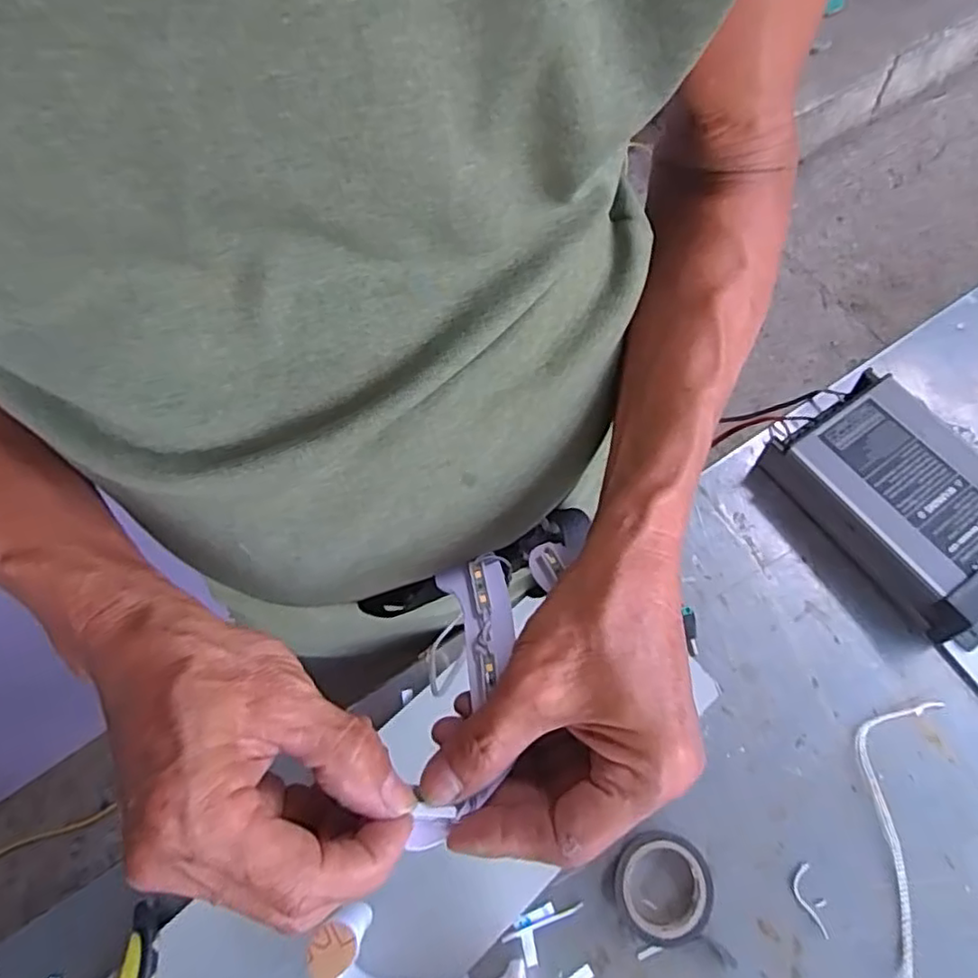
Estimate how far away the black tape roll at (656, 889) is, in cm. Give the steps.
Opposite edges: (662, 830), (662, 948)
Real size ≈ 7.0 cm
Size in pixels = 948 - 830 = 118 px
Focal length ≈ 650 px
Depth = focal length · real size / size in pixels = 650 · 7.0 / 118 = 38.6 cm
